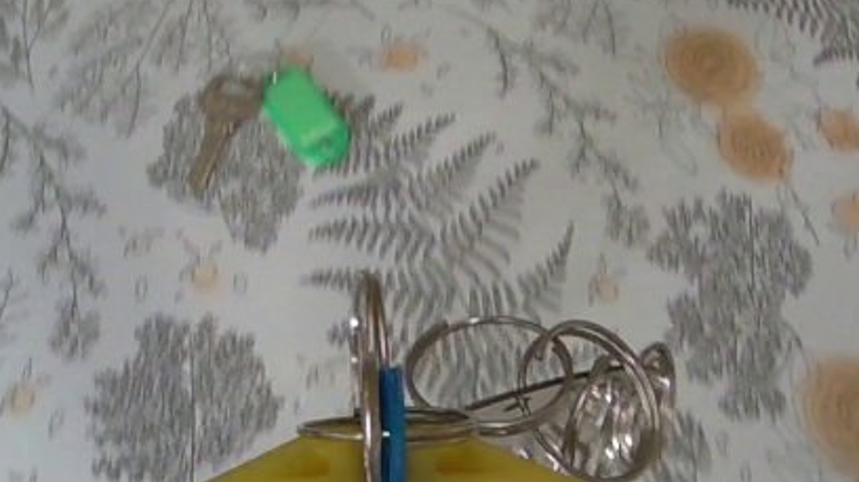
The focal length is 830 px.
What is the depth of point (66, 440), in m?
0.264
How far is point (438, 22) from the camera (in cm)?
35.6
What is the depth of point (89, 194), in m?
0.310
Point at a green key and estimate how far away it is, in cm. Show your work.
Pixel: (314, 129)
Edge pixels: (282, 133), (327, 99)
Apparent size = sqrt((327 - 282)^2 + (133 - 99)^2) = 56 px
Physical size ≈ 2.2 cm
Depth = focal length * physical size / apparent size = 830 * 2.2 / 56 = 32.6 cm
